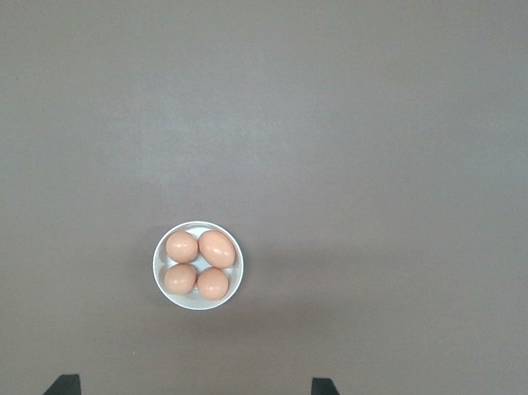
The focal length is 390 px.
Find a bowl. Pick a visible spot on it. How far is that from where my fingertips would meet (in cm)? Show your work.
Where the fingertips would meet: at (199, 387), depth ≈ 16.4 cm
Bowl: at (193, 301), depth ≈ 53.0 cm
Ahead = object depth − fingertip depth = 53.0 − 16.4 = 36.6 cm
Right of the fingertips ≈ -3.3 cm
Down from the fingertips ≈ 1.7 cm
Distance = √(ahead² + right² + down²) = √(36.6² + (-3.3)² + 1.7²) = 36.8 cm
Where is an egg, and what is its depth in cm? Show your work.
Position in the image: (215, 245)
Edges: (202, 234), (232, 265)
Apparent size = √((232 − 202)² + (265 − 234)²) = 43 px
True size ≈ 5.8 cm
Distance = focal length × true size / apparent size = 390 × 5.8 / 43 = 52.6 cm
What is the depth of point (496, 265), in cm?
55.7
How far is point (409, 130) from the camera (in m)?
0.53
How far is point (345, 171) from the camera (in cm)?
54.1
